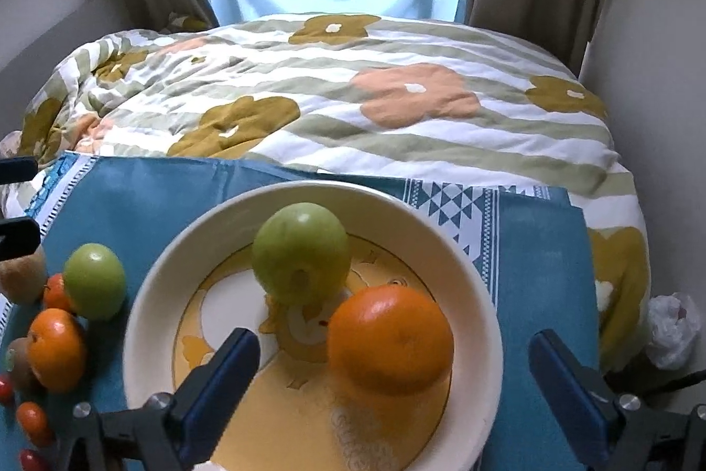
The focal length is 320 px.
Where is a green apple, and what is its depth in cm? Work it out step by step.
Pixel: (301, 258)
Endpoints: (290, 204), (310, 303)
Span in the image = sqrt((310 - 290)^2 + (303 - 204)^2) = 101 px
Actual span ≈ 5.0 cm
Depth = focal length * actual span / span in the image = 320 * 5.0 / 101 = 15.8 cm
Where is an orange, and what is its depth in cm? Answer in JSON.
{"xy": [389, 336], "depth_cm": 12.4}
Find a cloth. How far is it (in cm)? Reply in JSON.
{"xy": [528, 246], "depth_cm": 20.4}
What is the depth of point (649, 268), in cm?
41.2
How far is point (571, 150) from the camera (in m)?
0.53
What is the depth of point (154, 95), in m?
0.69
